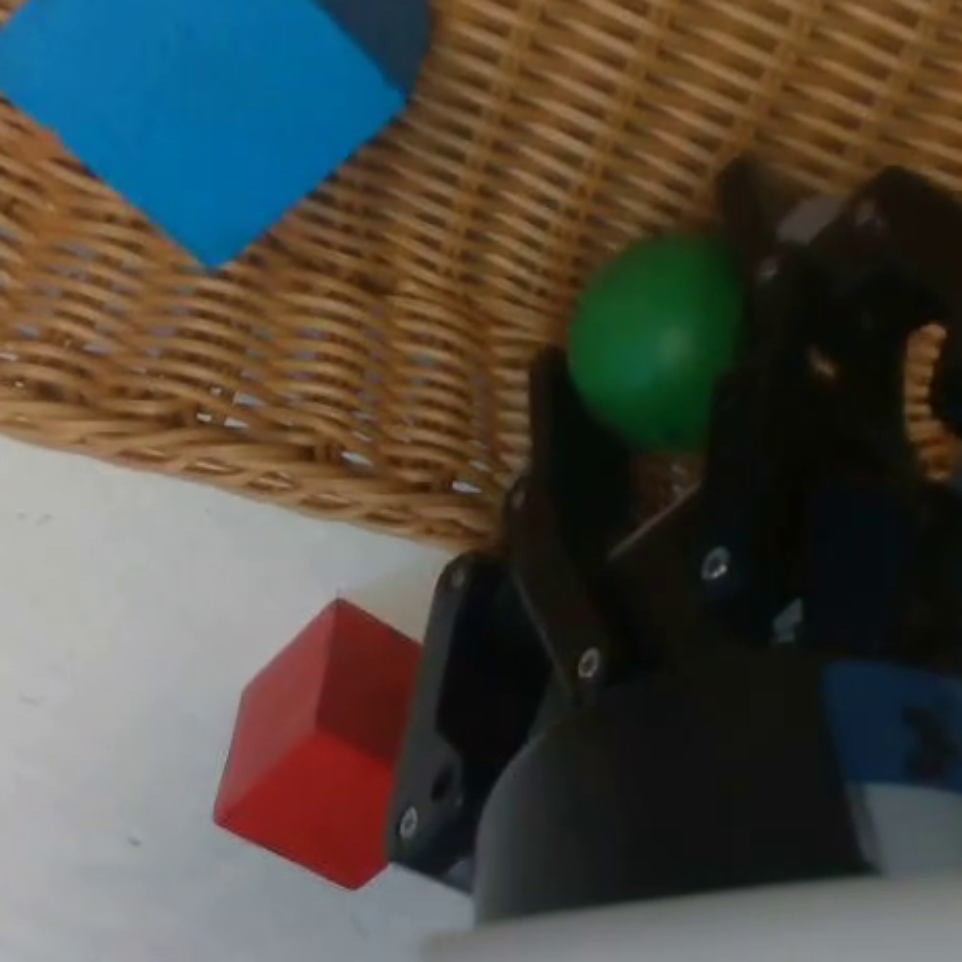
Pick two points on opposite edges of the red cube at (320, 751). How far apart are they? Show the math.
Real size ≈ 7.0 cm
Opposite edges: (293, 860), (356, 608)
Size in pixels = √((356 − 293)² + (860 − 608)²) = 260 px
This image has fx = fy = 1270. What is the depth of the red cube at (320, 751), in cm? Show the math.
Distance = focal length × real size ÷ size in pixels = 1270 × 7.0 ÷ 260 = 34.2 cm
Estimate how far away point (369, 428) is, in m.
0.265
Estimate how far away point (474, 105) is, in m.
0.260
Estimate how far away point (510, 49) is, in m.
0.254
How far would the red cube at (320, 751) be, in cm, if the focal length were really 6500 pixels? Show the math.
Distance = focal length × real size ÷ size in pixels = 6500 × 7.0 ÷ 260 = 175.0 cm
